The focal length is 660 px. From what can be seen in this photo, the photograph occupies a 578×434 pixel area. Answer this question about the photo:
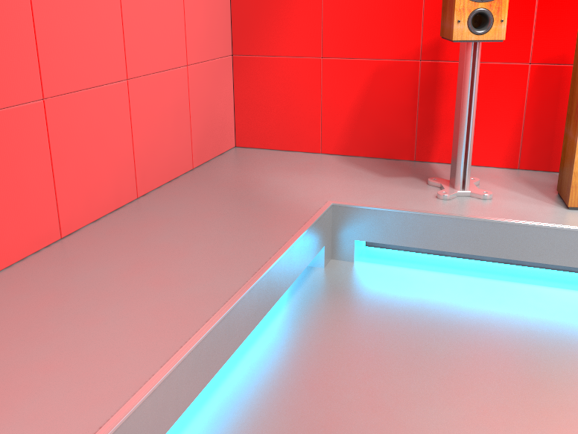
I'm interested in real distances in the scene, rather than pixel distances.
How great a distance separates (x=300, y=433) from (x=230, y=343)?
324mm

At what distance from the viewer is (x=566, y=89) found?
3014mm

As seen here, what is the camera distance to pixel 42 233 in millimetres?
2270

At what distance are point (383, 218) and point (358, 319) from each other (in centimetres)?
52

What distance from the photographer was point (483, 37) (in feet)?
8.40

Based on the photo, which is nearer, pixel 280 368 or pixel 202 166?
pixel 280 368

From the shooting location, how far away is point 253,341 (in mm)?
2172

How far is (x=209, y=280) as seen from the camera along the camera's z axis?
6.64 feet

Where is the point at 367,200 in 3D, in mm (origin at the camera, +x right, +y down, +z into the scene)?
(329, -70, 2767)

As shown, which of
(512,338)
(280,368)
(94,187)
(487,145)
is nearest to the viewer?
(280,368)

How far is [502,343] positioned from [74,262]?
142 cm

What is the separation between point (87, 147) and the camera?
8.03 feet

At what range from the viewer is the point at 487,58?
3.09 m

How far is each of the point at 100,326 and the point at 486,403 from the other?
3.54ft

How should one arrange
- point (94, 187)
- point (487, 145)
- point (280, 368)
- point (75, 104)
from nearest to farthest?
point (280, 368), point (75, 104), point (94, 187), point (487, 145)

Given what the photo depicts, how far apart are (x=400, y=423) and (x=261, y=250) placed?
2.51 feet

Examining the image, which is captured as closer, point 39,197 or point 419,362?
point 419,362

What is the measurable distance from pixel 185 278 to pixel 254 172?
48.1 inches

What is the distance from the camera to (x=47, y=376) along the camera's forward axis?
1.53m

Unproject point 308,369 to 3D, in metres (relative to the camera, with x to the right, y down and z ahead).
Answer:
(0.06, 0.46, 2.01)

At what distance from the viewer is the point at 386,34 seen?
321 cm

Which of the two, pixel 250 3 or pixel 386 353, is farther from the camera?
pixel 250 3

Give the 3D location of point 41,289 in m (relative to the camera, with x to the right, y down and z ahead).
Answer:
(-0.74, 0.22, 1.97)
